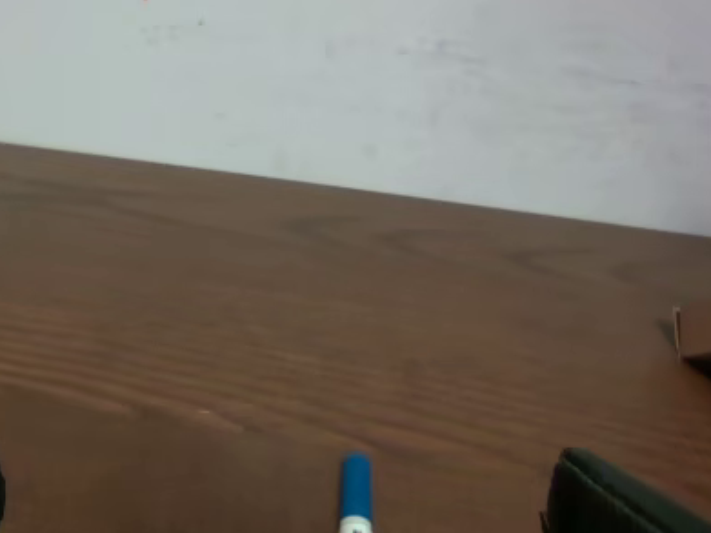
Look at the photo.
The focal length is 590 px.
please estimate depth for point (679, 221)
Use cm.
63.9 centimetres

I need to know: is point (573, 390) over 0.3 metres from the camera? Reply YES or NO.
YES

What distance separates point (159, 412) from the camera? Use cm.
31.8 centimetres

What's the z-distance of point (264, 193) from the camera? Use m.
0.584 metres

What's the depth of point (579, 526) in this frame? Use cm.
9.2 centimetres

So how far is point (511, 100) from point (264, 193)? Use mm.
249 millimetres

